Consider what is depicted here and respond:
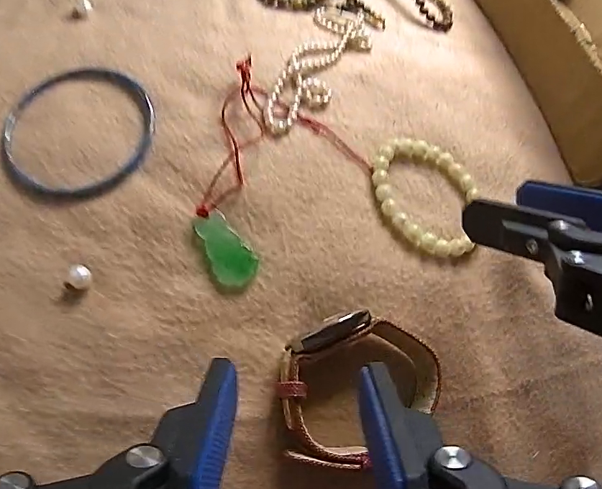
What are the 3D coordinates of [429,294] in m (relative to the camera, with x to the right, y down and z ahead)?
(0.056, 0.021, 0.185)

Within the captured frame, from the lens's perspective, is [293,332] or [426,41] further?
[426,41]

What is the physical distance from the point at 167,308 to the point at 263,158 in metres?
0.077

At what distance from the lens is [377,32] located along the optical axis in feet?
0.815

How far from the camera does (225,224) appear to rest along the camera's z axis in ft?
0.563

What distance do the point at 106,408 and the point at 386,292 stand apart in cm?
11.8

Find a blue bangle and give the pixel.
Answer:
[76, 131]

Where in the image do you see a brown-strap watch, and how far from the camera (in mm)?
(347, 336), 148 mm

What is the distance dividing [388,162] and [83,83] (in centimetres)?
15.0

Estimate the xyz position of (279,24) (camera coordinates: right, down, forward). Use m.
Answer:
(-0.012, -0.125, 0.228)

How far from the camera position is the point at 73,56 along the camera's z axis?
0.187 m

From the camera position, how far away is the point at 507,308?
0.195 m

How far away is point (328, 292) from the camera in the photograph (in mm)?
174

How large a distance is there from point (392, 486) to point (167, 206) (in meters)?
0.135

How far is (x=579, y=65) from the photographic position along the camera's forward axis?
21.4 centimetres

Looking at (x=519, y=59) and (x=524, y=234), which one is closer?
(x=524, y=234)

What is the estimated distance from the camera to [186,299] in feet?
0.521

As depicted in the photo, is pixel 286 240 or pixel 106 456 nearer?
pixel 106 456

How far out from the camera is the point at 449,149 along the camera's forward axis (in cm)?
22.2
